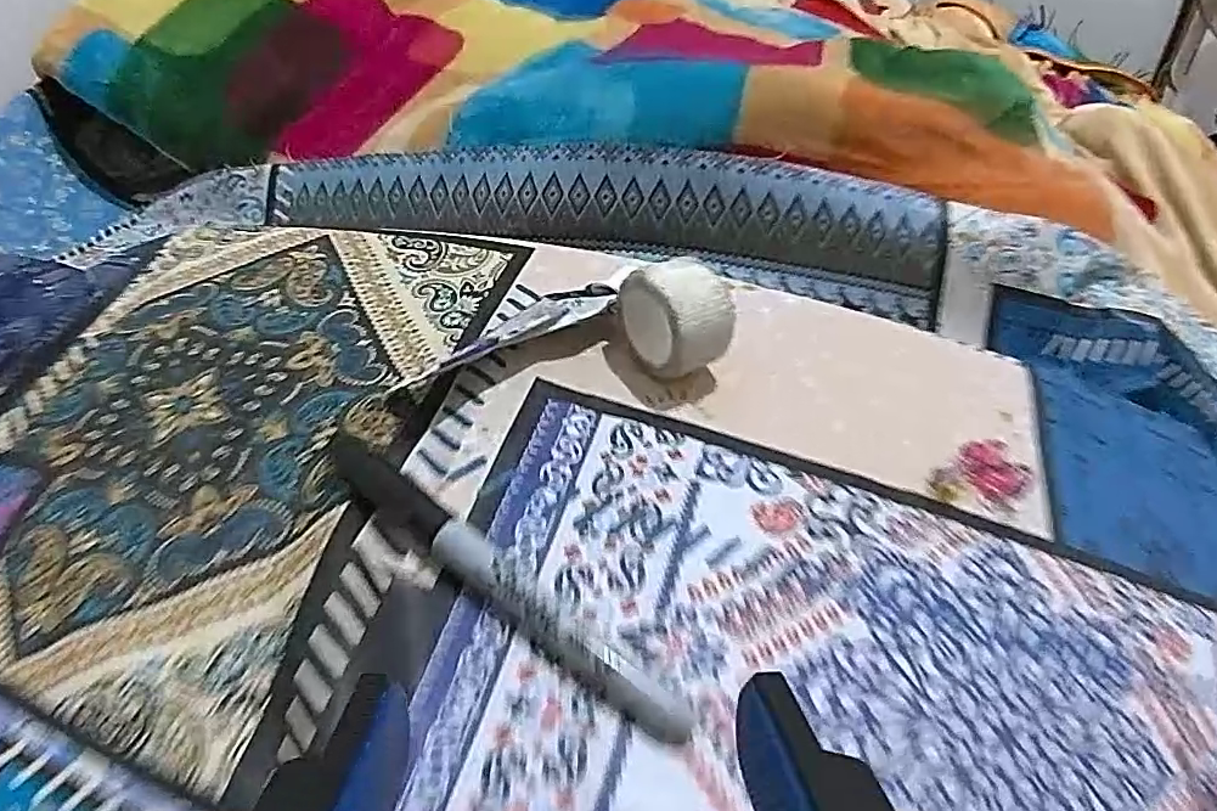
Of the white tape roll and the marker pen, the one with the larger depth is the white tape roll.
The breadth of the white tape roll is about 0.038 m.
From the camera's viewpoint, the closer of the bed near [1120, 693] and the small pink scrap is the bed.
